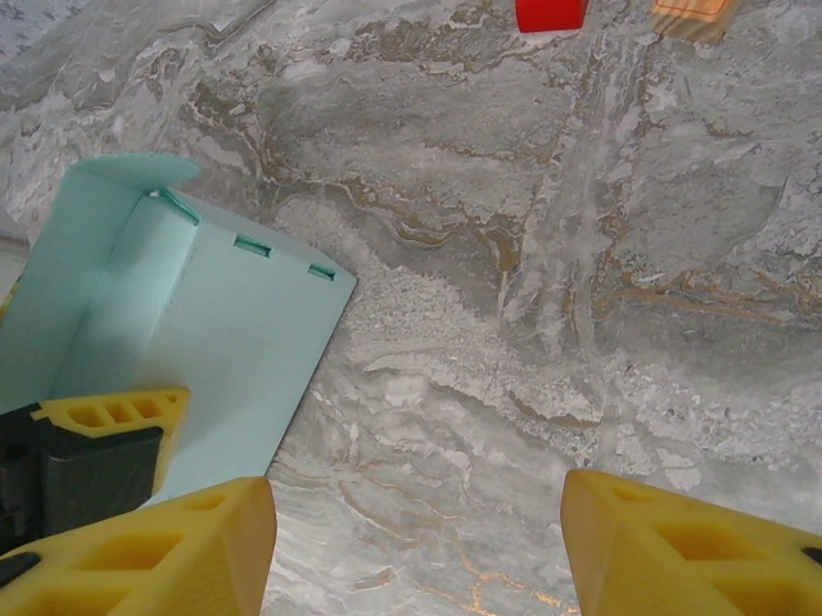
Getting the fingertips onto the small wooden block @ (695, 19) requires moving 115 mm to the right, 92 mm up and 165 mm forward.
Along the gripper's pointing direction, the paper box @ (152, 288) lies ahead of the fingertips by 114 mm.
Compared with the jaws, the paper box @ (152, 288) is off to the left.
